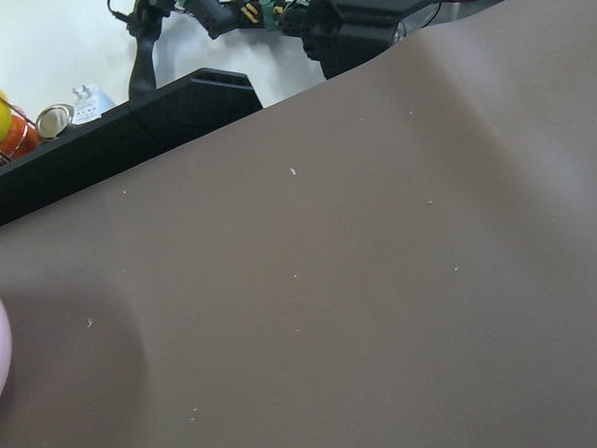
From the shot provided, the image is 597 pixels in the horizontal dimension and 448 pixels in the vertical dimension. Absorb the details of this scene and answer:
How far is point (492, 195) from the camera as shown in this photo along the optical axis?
398 mm

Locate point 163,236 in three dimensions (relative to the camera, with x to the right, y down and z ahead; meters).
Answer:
(-0.119, 0.011, 0.450)

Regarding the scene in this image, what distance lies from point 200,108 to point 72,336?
230mm

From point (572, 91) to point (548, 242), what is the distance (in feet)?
0.447

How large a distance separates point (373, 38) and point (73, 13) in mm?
483

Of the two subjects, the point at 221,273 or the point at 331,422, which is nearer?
the point at 331,422

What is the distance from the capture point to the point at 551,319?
355mm

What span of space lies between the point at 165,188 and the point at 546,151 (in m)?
0.327

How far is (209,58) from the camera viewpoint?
648 millimetres

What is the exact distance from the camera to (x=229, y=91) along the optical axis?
47.2cm

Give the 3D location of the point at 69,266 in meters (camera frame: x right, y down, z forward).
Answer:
(-0.205, 0.038, 0.460)

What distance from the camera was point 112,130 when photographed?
1.506 feet

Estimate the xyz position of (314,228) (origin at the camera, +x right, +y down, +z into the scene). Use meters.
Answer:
(0.013, 0.004, 0.421)

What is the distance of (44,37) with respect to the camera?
723 mm

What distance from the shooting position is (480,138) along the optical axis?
41.9 cm

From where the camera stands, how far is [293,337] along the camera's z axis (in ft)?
1.282

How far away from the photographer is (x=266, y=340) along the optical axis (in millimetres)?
394

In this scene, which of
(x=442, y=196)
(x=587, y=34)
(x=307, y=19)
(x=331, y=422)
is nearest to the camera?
(x=331, y=422)

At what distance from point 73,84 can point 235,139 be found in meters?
0.329

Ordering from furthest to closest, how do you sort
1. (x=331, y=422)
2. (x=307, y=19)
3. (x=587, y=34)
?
1. (x=307, y=19)
2. (x=587, y=34)
3. (x=331, y=422)

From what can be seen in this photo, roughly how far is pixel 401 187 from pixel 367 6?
180 millimetres

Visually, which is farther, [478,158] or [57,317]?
[57,317]

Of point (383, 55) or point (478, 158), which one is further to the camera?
point (383, 55)
